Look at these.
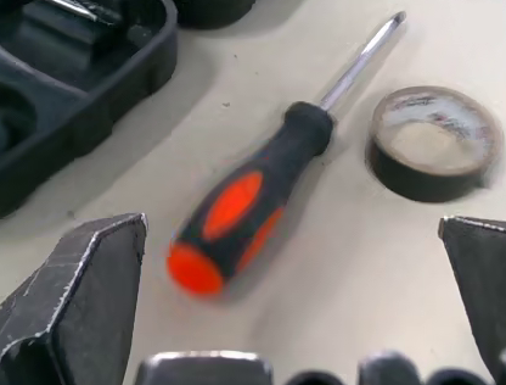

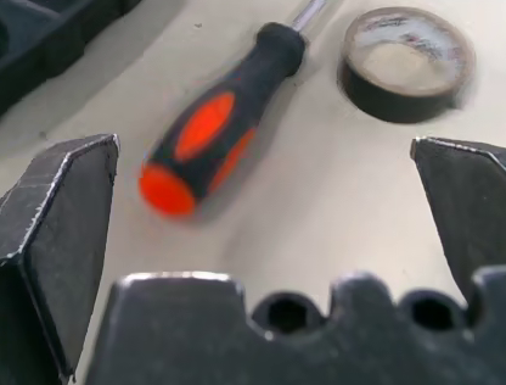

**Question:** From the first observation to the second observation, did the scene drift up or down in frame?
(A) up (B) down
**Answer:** A

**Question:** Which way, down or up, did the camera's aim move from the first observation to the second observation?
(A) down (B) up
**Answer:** A

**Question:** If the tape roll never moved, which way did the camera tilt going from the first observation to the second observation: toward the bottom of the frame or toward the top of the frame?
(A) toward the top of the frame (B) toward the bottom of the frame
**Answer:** B

